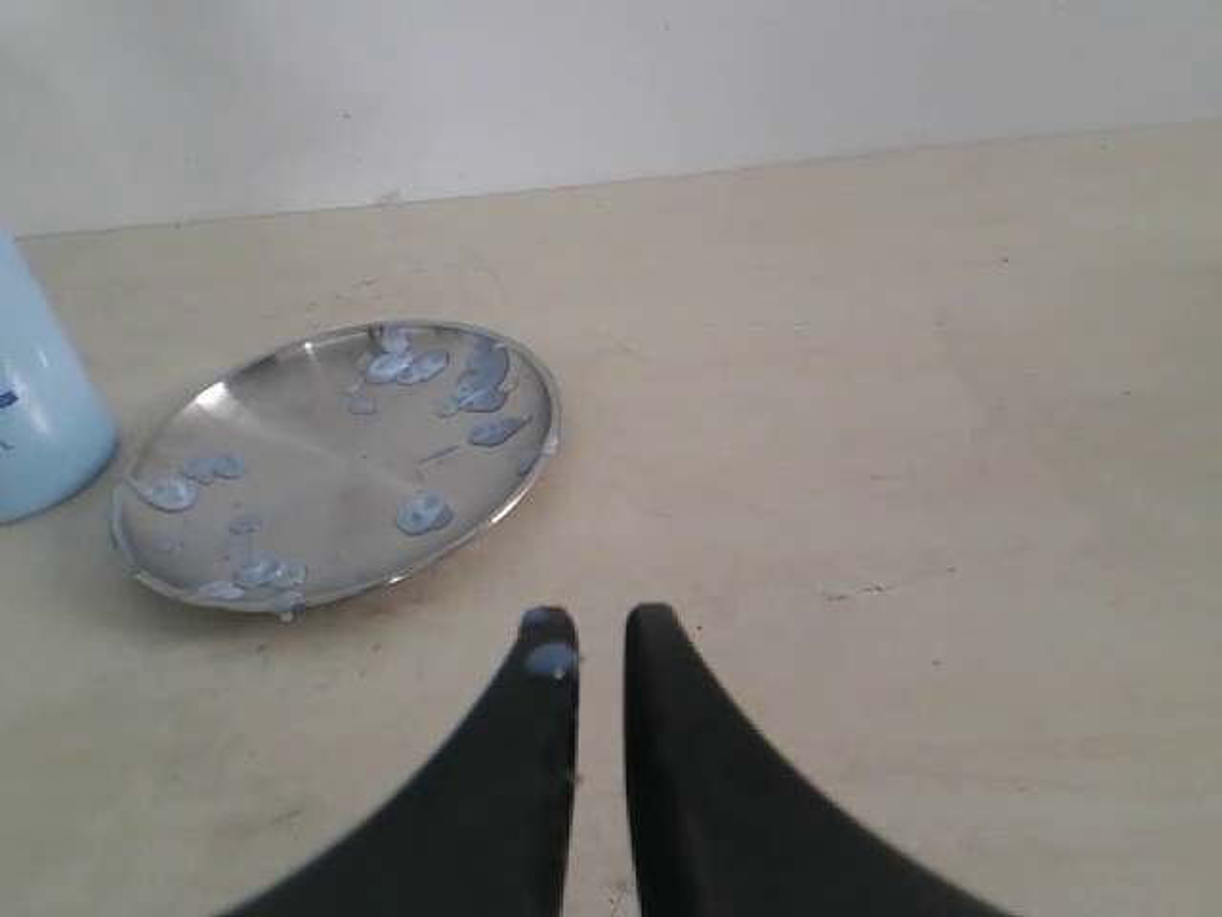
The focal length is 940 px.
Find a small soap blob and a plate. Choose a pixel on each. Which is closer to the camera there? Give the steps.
Small soap blob: pixel (550, 661), depth: about 10.0 cm
Plate: pixel (306, 469), depth: about 41.8 cm
Compare the depths: 10.0 < 41.8
Closer to the camera: small soap blob
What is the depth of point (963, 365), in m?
0.42
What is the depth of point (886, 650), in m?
0.30
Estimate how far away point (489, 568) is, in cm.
35.6
